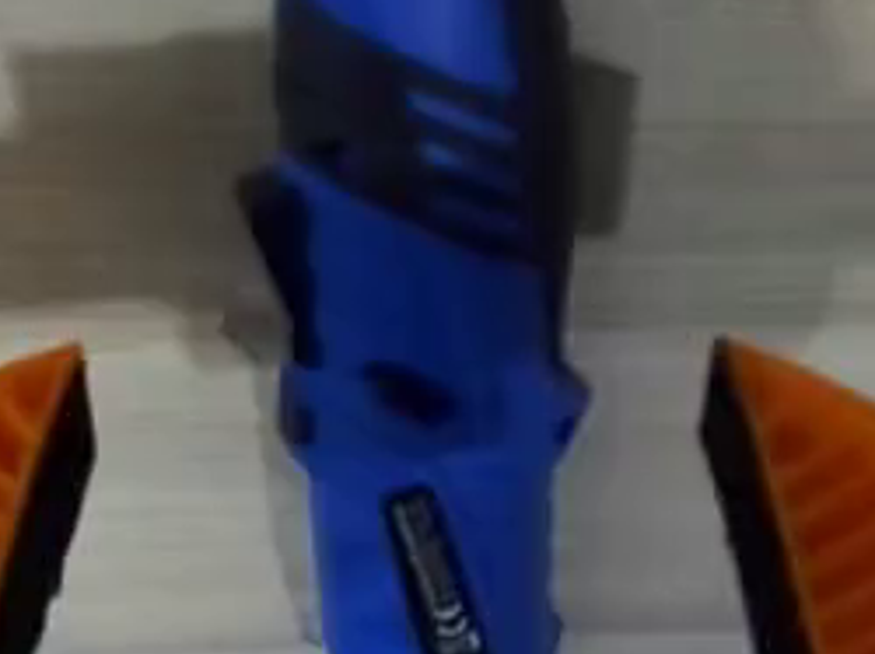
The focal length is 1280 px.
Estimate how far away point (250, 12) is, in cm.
21.3
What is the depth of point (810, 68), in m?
0.228
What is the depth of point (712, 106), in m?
0.230
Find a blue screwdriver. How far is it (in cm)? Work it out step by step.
Pixel: (407, 208)
Edges: (289, 317), (562, 299)
Size in pixels = sqrt((562 - 289)^2 + (317 - 299)^2) = 274 px
Actual size: about 4.5 cm
Depth = focal length * actual size / size in pixels = 1280 * 4.5 / 274 = 21.0 cm
